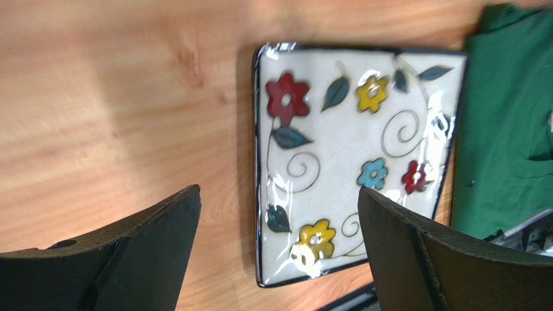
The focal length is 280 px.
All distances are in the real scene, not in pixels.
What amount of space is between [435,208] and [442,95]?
128mm

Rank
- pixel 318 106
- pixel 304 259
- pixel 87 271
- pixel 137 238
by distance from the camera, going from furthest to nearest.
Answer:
pixel 304 259, pixel 318 106, pixel 137 238, pixel 87 271

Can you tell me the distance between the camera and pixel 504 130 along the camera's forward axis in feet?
0.962

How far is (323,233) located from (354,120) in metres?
0.112

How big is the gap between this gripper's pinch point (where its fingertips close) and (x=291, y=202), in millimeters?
96

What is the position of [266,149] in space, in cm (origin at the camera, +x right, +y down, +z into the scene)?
(-1.1, -0.6, 21.3)

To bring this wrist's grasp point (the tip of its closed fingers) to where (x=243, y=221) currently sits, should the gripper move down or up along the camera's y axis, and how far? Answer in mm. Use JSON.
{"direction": "down", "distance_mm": 37}

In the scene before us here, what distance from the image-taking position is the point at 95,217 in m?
0.199

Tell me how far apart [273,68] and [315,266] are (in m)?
0.191

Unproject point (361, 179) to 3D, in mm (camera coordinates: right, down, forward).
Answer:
(78, 20, 269)

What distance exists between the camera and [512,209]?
1.179ft

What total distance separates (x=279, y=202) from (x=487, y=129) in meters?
0.234

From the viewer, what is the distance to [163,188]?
21.1 cm

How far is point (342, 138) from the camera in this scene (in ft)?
0.800

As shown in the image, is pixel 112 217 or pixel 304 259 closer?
pixel 112 217

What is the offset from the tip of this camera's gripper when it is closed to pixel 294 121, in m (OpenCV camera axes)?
(0.012, -0.048, 0.071)

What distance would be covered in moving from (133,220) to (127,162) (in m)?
0.119

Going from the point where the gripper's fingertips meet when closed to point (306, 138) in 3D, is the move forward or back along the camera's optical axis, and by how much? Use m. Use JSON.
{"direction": "forward", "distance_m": 0.080}

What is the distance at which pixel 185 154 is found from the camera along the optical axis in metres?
0.209

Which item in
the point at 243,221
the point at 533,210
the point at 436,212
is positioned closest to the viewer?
the point at 243,221

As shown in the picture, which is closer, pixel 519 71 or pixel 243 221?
pixel 243 221

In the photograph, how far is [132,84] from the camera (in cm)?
18.1

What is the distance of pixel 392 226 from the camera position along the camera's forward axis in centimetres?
10.2

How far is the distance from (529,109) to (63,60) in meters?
0.433

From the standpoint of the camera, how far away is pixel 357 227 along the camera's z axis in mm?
288

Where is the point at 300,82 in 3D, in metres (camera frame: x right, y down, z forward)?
(0.015, -0.056, 0.209)

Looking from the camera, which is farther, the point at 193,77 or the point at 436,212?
the point at 436,212
